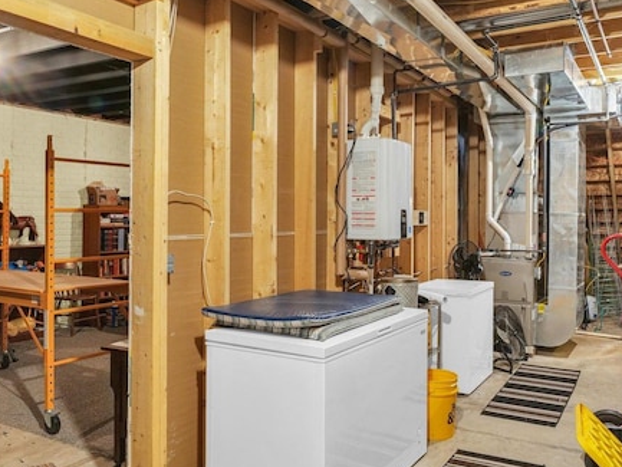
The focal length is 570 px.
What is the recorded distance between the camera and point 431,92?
5.43m

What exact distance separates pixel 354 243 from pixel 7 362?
11.7 feet

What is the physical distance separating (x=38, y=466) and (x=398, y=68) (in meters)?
3.77

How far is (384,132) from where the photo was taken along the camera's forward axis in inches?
193

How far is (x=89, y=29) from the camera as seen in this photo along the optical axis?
2.25 metres

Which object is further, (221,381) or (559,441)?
(559,441)

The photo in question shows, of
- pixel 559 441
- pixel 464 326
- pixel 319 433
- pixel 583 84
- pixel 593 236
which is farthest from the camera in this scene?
pixel 593 236

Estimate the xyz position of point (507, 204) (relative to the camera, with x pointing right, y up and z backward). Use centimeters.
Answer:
(211, 31, -601)

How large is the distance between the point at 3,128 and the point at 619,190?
26.5 feet

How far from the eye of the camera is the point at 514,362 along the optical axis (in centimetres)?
528

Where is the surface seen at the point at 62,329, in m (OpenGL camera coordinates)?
(-2.96, -1.14, -7.13)

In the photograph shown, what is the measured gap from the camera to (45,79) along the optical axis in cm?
625

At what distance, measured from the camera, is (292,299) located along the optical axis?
3086mm

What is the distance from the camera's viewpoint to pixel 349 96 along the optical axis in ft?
14.4

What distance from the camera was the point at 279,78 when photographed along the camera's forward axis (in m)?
3.58

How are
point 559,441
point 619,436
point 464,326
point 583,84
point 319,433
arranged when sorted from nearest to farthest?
point 319,433
point 619,436
point 559,441
point 464,326
point 583,84

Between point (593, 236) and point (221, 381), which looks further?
point (593, 236)

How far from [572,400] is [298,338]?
9.26ft

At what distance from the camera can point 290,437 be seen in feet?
8.06

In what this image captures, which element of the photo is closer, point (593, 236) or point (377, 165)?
point (377, 165)

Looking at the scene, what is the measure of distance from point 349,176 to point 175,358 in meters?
1.67

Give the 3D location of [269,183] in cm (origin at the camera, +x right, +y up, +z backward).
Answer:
(-23, 29, -328)

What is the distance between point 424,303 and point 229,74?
7.49 ft
